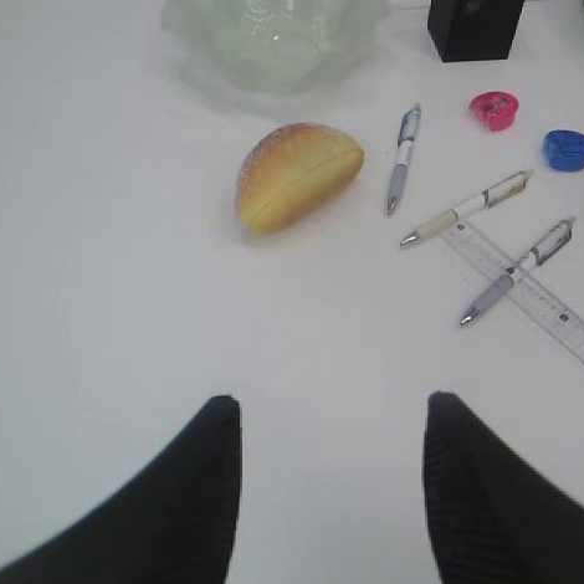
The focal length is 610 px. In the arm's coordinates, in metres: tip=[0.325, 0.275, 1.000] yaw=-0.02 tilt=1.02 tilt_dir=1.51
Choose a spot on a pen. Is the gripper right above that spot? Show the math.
Pen: at (557, 239)
Spot straight below the gripper: below the picture
Offset right in the picture ~ 0.194 m
Offset up in the picture ~ 0.267 m
Picture right, in the arm's axes = (cos(yaw), sin(yaw)) = (cos(-0.02), sin(-0.02)) = (1.000, -0.020)
Picture up, in the arm's axes = (-sin(yaw), cos(yaw)) = (0.020, 1.000)
Move = offset right * picture right + offset up * picture up = 0.194 * (1.000, -0.020) + 0.267 * (0.020, 1.000) = (0.199, 0.263) m
Goal = tip + move = (0.325, 0.275) + (0.199, 0.263) = (0.524, 0.538) m
Length of the move = sqrt(0.199**2 + 0.263**2) = 0.330 m
Lined up (within 0.02 m)? 0.330 >= 0.02, so no
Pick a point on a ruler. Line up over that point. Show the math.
Ruler: at (548, 311)
Spot straight below the gripper: below the picture
Offset right in the picture ~ 0.174 m
Offset up in the picture ~ 0.203 m
Picture right, in the arm's axes = (cos(yaw), sin(yaw)) = (cos(-0.02), sin(-0.02)) = (1.000, -0.020)
Picture up, in the arm's axes = (-sin(yaw), cos(yaw)) = (0.020, 1.000)
Move = offset right * picture right + offset up * picture up = 0.174 * (1.000, -0.020) + 0.203 * (0.020, 1.000) = (0.178, 0.200) m
Goal = tip + move = (0.325, 0.275) + (0.178, 0.200) = (0.503, 0.475) m
Length of the move = sqrt(0.178**2 + 0.200**2) = 0.268 m
Already lined up (within 0.02 m)? 0.268 >= 0.02, so no
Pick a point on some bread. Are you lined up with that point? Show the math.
Bread: at (305, 162)
Spot straight below the gripper: below the picture
Offset right in the picture ~ -0.005 m
Offset up in the picture ~ 0.293 m
Picture right, in the arm's axes = (cos(yaw), sin(yaw)) = (cos(-0.02), sin(-0.02)) = (1.000, -0.020)
Picture up, in the arm's axes = (-sin(yaw), cos(yaw)) = (0.020, 1.000)
Move = offset right * picture right + offset up * picture up = -0.005 * (1.000, -0.020) + 0.293 * (0.020, 1.000) = (0.001, 0.293) m
Goal = tip + move = (0.325, 0.275) + (0.001, 0.293) = (0.326, 0.568) m
Length of the move = sqrt(0.001**2 + 0.293**2) = 0.293 m
Lined up (within 0.02 m)? 0.293 >= 0.02, so no
